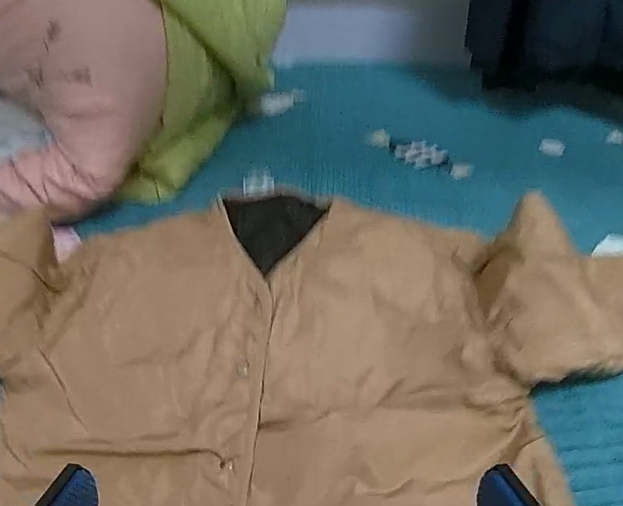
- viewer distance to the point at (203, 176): 66.4 centimetres
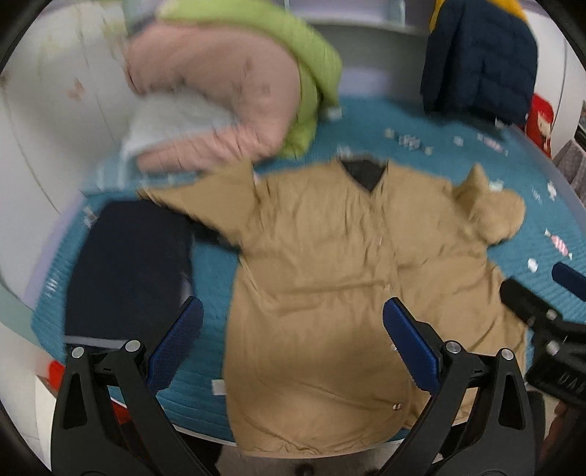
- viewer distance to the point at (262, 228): 38.7 centimetres
